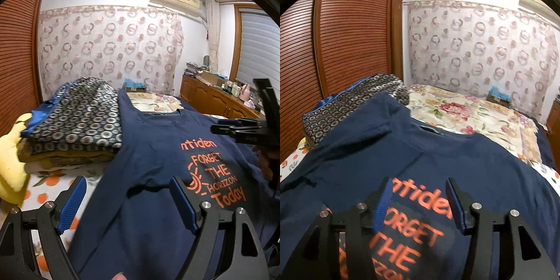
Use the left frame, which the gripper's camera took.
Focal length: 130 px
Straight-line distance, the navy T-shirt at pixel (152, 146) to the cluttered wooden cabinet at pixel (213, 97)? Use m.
1.645 metres
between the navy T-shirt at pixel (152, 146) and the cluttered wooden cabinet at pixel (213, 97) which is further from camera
The cluttered wooden cabinet
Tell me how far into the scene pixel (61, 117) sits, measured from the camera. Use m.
0.205 metres
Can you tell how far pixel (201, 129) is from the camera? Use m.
0.352 metres
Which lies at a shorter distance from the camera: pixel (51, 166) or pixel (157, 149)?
Pixel (51, 166)
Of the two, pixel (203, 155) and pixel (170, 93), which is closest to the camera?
Pixel (203, 155)
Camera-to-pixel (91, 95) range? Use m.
0.273 metres
